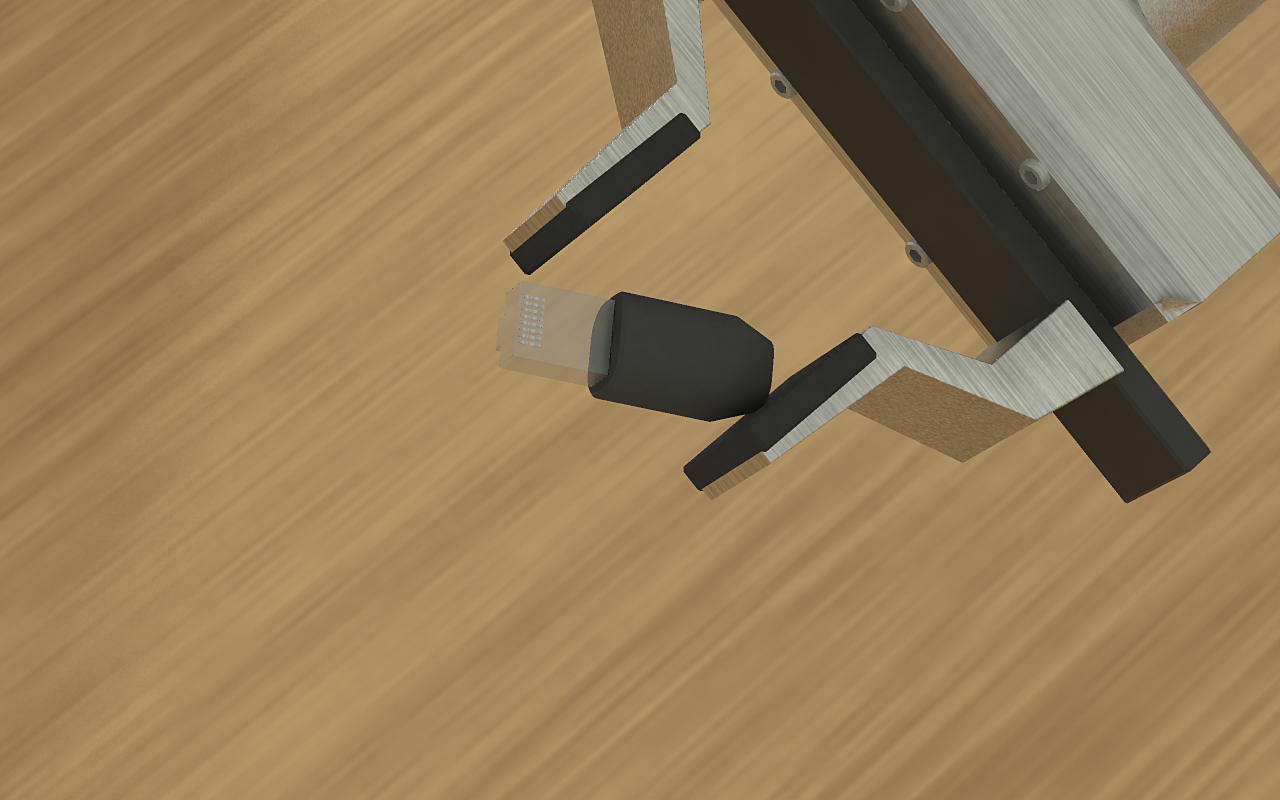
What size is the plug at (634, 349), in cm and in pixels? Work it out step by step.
Actual span: about 4.1 cm
Edges: (498, 321), (771, 378)
Span in pixels = sqrt((771 - 498)^2 + (378 - 321)^2) = 279 px
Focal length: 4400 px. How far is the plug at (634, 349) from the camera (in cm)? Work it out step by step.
Distance from the camera = focal length * actual span / span in pixels = 4400 * 4.1 / 279 = 64.7 cm
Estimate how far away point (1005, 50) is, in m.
0.652
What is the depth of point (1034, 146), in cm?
65.4
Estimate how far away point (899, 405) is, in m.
0.663
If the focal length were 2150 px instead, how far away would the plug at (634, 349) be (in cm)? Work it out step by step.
Distance from the camera = focal length * actual span / span in pixels = 2150 * 4.1 / 279 = 31.6 cm
